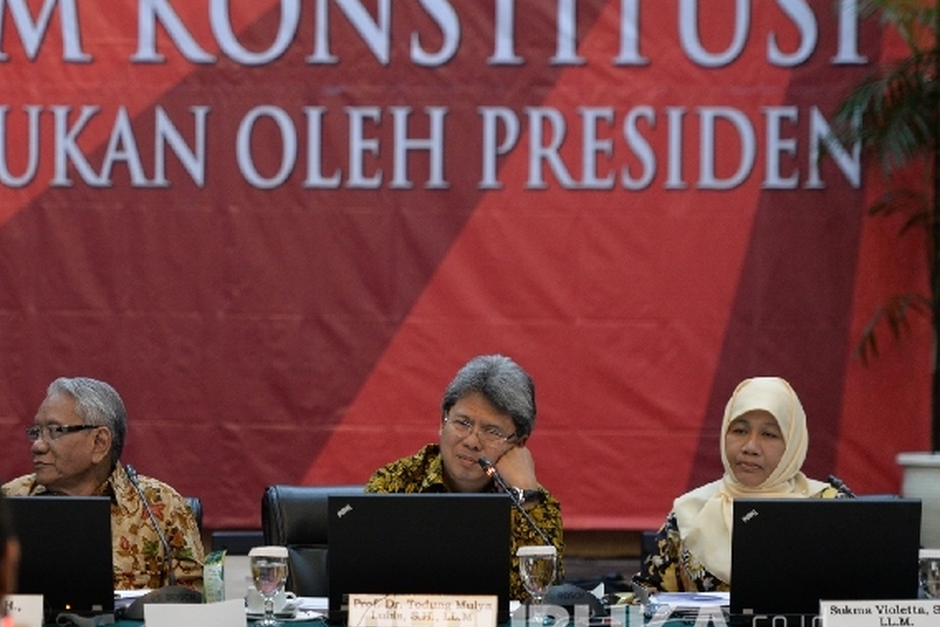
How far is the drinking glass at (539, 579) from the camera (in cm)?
591.8
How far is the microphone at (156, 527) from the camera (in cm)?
709.0
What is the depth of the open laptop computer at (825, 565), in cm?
568.0
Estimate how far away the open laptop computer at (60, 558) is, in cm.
576.6
